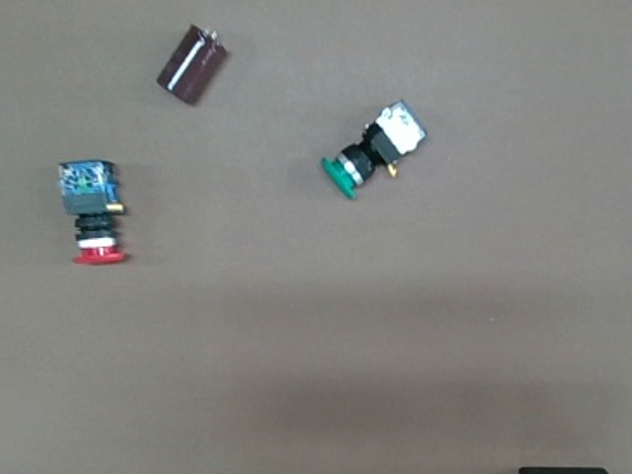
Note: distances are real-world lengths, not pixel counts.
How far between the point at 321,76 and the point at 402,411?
279 millimetres

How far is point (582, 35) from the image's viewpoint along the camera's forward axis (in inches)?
20.23

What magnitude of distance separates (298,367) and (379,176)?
6.70 inches

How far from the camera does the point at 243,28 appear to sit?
0.527 meters

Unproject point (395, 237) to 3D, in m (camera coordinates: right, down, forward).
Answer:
(0.064, 0.000, 0.536)

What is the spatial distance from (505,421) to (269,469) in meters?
0.204

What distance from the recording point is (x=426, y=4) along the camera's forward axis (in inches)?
20.40

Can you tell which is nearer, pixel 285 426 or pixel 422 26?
pixel 422 26

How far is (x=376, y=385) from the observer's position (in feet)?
1.798

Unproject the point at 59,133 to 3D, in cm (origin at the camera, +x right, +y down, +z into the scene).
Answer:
(-20.2, -8.1, 54.3)

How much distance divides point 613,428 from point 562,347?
8.6 centimetres

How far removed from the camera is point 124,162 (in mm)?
542

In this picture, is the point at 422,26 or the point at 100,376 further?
the point at 100,376

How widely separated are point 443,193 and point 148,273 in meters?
0.246

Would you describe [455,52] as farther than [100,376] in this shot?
No

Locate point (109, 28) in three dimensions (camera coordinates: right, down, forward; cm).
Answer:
(-15.8, -16.0, 53.3)

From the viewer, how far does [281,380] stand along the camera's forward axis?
551 mm

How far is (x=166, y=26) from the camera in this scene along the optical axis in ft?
1.740

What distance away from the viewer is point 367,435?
0.552 meters

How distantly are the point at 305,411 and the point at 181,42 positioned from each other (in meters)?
0.307

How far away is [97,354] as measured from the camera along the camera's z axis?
1.829 feet
